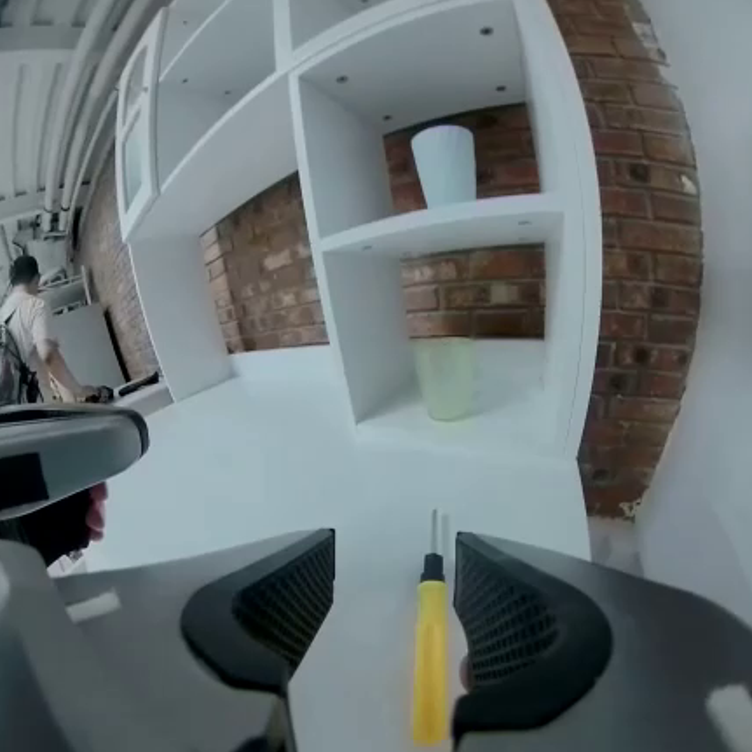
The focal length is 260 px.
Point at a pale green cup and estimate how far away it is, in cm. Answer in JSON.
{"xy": [447, 379], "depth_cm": 32.3}
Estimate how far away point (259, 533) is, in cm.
23.8
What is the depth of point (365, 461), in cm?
32.1
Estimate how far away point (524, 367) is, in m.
0.450
